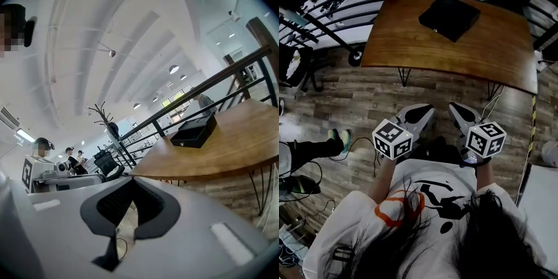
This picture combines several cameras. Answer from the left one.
### Distance, the spot at pixel (186, 126) to the black box at pixel (194, 133) in meters?
It's about 0.10m.

### Distance, the spot at pixel (99, 83) to the spot at pixel (75, 124) in meters?
It's about 3.01m.

### Distance, the spot at pixel (133, 72) to the spot at pixel (97, 79) in meters?
It's about 2.12m.

### Distance, the spot at pixel (122, 71) to the spot at pixel (156, 103) in meters?
It's about 4.15m.

### Camera-to-black box at pixel (194, 133) range in meters?
Roughly 0.53m from the viewpoint.

### From where the camera is, is the spot at pixel (133, 72) the more distant one compared to the spot at pixel (156, 103)? Answer yes or no.
No

### what is distance of the spot at pixel (99, 83) to the camera
Answer in meters.
3.44m, roughly.

### How far does the spot at pixel (122, 71) lie from the point of view of this shot in meters?
Close to 3.55m.

